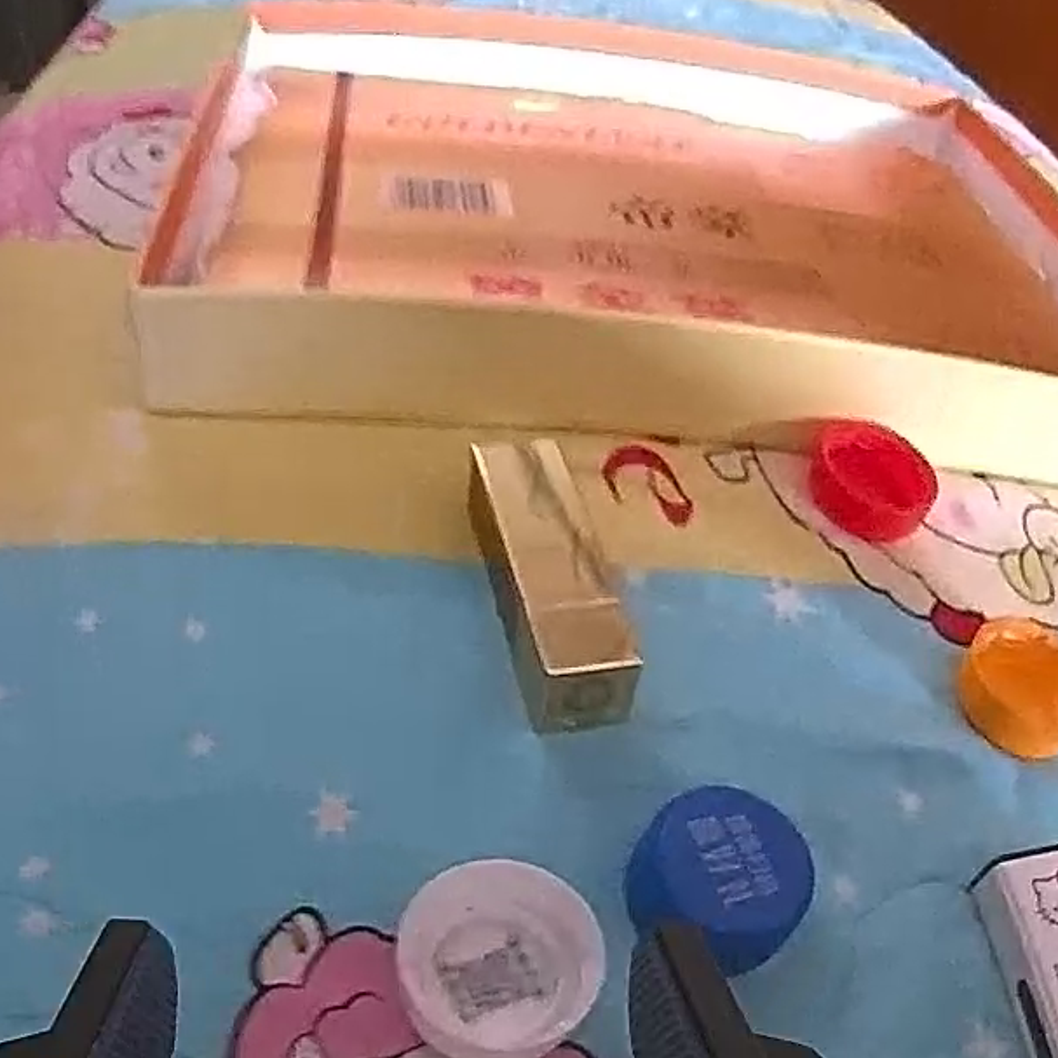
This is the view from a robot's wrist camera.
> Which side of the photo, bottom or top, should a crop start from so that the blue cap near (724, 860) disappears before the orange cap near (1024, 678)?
Bottom.
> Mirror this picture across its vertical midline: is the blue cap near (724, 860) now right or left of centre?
Left.
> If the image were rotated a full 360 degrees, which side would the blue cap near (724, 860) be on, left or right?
Right.
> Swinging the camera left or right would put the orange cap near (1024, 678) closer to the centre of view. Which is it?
Right.
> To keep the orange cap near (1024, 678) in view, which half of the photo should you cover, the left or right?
Left.
